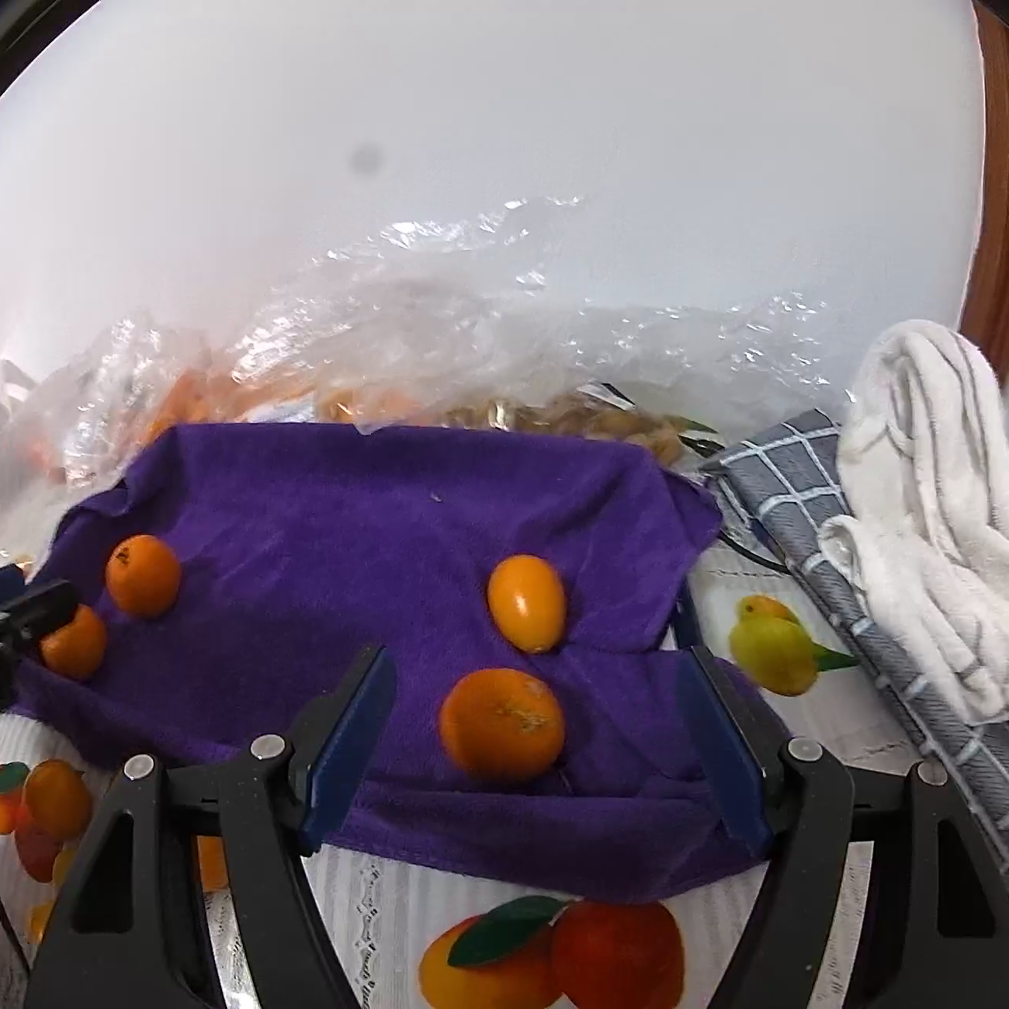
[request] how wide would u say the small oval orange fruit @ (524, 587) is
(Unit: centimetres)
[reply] 3.1 cm
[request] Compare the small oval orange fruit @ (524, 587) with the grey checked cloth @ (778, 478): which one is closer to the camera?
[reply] the small oval orange fruit
